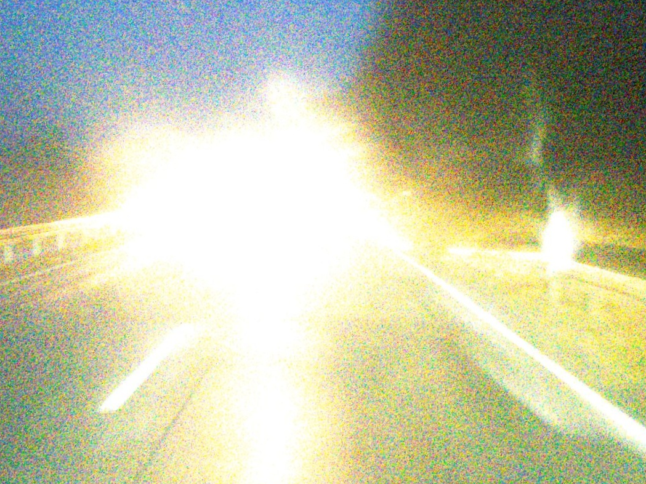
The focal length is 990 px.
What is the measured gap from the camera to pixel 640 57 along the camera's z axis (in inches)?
873

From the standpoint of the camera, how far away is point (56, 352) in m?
9.11

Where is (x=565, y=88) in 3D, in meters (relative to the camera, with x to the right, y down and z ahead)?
(7.31, -4.42, 29.66)

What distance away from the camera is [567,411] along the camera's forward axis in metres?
7.03

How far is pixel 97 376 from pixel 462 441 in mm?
3256

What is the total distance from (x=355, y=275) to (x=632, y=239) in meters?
4.78

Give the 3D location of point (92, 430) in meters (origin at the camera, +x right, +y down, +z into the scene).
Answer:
(-1.44, 1.13, 6.35)

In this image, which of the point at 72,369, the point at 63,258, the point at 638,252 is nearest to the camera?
the point at 72,369

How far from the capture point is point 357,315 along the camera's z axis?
39.0 feet

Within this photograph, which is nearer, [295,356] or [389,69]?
[295,356]

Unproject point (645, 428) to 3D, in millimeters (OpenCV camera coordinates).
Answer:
(2090, 1154, 6449)

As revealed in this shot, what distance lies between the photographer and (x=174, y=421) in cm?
664

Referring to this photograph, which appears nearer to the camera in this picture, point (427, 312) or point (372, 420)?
point (372, 420)

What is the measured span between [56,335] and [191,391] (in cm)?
320

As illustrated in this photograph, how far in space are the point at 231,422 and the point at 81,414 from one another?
1108mm

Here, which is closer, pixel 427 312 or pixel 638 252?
pixel 427 312

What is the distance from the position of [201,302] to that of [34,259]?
8.64 meters

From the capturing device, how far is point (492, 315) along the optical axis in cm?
1210

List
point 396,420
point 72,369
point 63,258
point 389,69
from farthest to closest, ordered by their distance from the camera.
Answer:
1. point 389,69
2. point 63,258
3. point 72,369
4. point 396,420

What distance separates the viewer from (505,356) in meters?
9.18

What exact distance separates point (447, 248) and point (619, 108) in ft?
16.5

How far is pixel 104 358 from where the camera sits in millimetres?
9115

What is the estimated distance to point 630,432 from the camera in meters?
6.38
